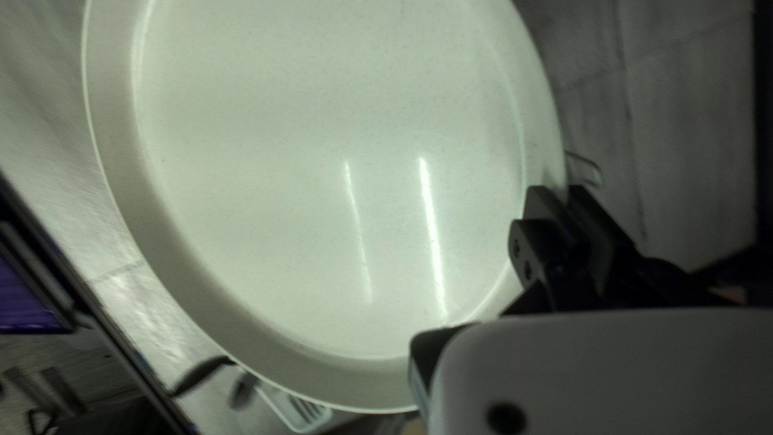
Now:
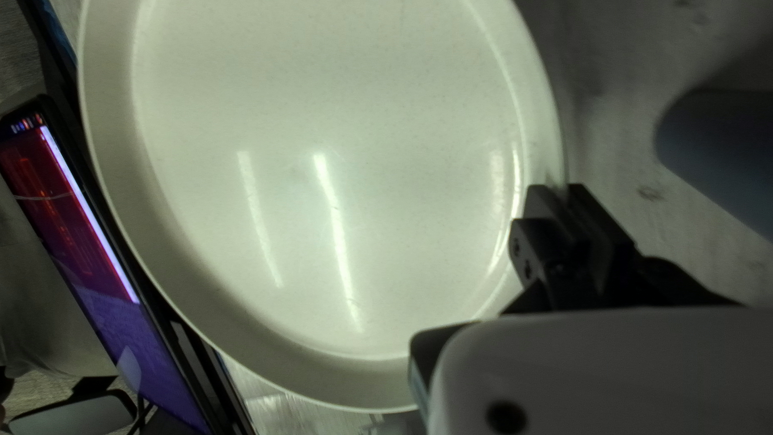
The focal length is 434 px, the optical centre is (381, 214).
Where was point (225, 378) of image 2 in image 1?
[61, 261]
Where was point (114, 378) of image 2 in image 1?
out of view
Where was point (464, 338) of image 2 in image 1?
on the gripper
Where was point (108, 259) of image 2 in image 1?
out of view
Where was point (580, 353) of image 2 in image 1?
on the gripper
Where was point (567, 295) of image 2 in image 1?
on the gripper
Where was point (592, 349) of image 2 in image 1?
on the gripper
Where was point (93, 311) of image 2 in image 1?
out of view
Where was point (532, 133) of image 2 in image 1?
moved
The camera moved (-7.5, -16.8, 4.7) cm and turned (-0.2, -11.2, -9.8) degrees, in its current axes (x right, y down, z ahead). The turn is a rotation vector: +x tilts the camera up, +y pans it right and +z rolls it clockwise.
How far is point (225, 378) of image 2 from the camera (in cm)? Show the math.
Match in image 1: (61, 261)
Lens distortion: small
With the camera's turn undone = (61, 261) rotated by (0.2, 11.2, 9.8) degrees = (174, 212)
Shift in y = 212 - 378 = -166 px
Pixels from centre = 212 - 214 = -2 px
Depth = (focal length * move down - pixels from centre * move ahead) / shift = (434 * (-16.8) - (-2) * 4.7) / (-166) = (-7291.2 - (-9.4)) / (-166) = -7281.8 / (-166) = 43.9 cm
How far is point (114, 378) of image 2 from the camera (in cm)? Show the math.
Match in image 1: out of view, so can't triangulate
Depth ≈ 77.6 cm
